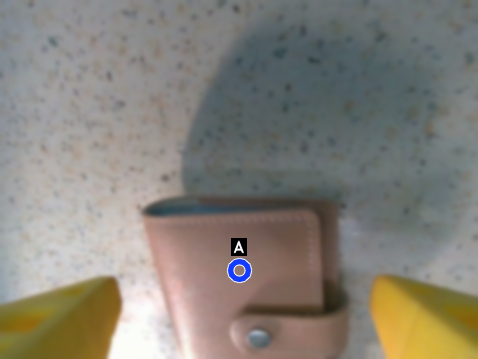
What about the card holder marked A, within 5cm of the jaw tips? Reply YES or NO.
YES
